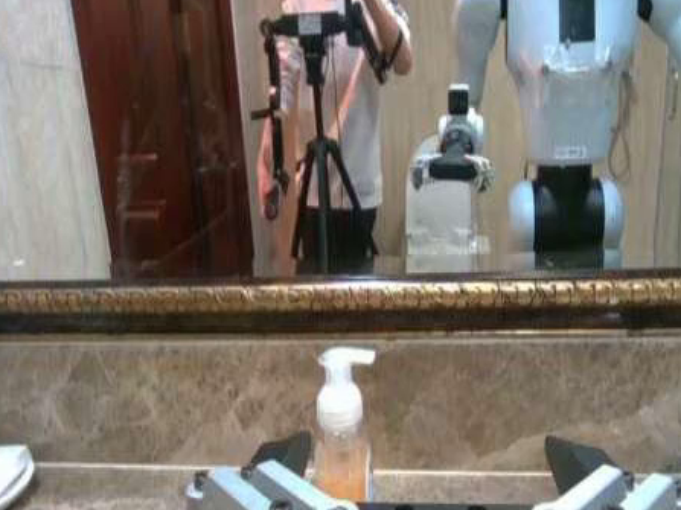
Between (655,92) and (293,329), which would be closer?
(293,329)

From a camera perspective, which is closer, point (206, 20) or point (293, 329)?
point (293, 329)

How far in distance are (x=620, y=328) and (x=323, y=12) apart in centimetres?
127.0

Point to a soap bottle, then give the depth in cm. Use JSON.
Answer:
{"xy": [340, 422], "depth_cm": 44.1}

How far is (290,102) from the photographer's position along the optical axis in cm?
166.5

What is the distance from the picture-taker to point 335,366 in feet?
1.451

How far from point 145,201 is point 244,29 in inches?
24.35

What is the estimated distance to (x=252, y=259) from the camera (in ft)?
6.583

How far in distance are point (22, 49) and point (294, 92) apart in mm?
768

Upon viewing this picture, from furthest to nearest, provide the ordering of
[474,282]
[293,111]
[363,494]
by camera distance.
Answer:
[293,111], [474,282], [363,494]

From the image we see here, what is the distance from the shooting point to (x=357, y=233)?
5.752 feet

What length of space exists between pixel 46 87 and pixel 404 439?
973 mm

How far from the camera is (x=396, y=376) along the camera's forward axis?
54.1 centimetres

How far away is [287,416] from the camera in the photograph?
574 millimetres

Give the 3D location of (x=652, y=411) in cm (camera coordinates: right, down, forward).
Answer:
(33.6, 12.7, 48.7)

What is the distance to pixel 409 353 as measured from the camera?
534mm

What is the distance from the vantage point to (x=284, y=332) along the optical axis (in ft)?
1.833

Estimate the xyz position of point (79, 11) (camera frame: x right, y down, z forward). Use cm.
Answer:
(-57.3, -40.5, 119.3)
